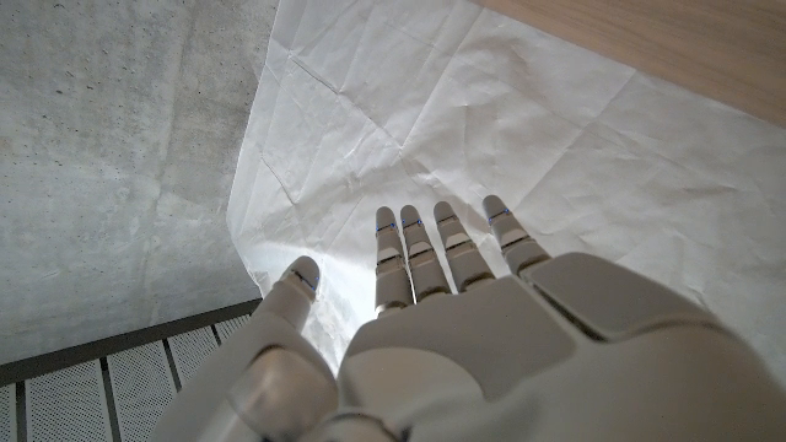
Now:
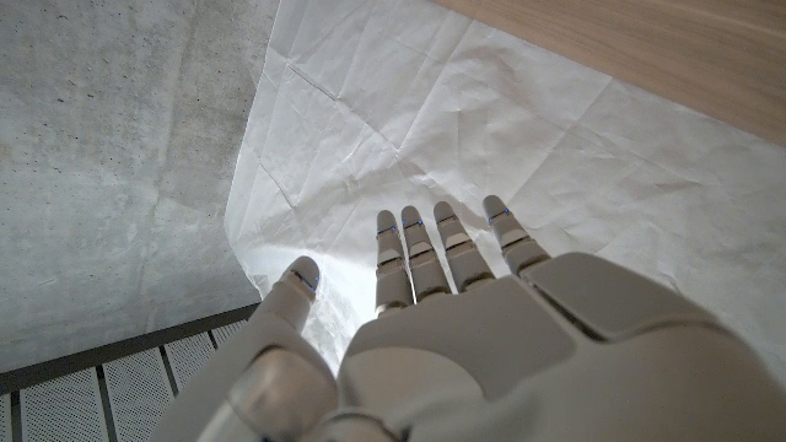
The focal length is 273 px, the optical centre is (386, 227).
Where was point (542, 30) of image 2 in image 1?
[559, 17]
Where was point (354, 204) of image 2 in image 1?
[355, 202]
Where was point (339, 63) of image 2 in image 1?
[342, 55]
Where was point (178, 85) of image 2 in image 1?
[179, 77]
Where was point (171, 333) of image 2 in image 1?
[174, 326]
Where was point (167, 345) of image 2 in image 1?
[171, 338]
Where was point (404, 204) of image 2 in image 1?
[405, 203]
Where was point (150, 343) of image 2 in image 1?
[154, 336]
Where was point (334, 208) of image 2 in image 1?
[335, 206]
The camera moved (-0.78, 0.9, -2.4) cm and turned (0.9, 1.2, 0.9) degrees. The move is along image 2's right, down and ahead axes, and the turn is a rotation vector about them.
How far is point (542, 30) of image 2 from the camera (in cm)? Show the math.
Same point in image 1: (559, 17)
Lens distortion: small, but non-square pixels can throw off triangulation
Depth by eye ≈ 37.3 cm
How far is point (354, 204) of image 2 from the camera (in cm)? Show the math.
Same point in image 1: (355, 202)
Lens distortion: small
With the camera's turn undone = (355, 202) rotated by (-0.9, -1.2, -0.9) degrees = (349, 207)
Shift in x = 349 - 354 = -5 px, too small to triangulate
Depth by eye ≈ 59.5 cm
